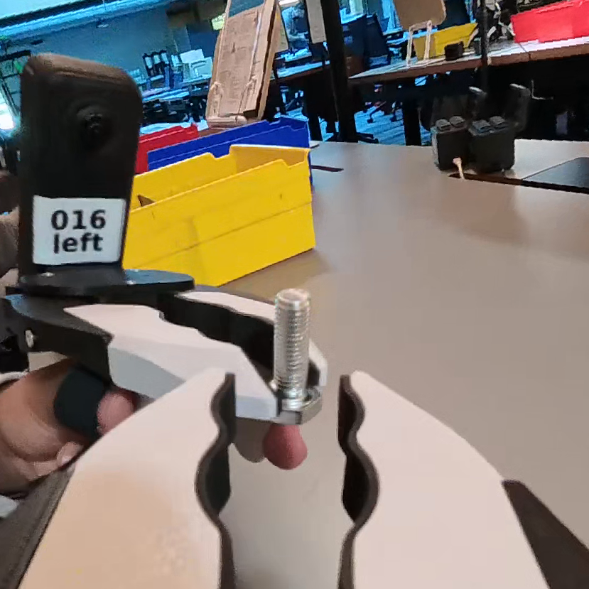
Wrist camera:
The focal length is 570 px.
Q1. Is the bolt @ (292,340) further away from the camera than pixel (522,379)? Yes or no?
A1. no

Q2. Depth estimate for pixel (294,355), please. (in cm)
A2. 14.9 centimetres

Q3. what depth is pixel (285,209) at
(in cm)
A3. 63.2 centimetres

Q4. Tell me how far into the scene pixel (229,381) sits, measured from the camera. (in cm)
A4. 12.1 centimetres

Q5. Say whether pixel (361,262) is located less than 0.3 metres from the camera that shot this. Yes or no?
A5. no

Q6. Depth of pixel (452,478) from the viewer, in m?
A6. 0.091 metres

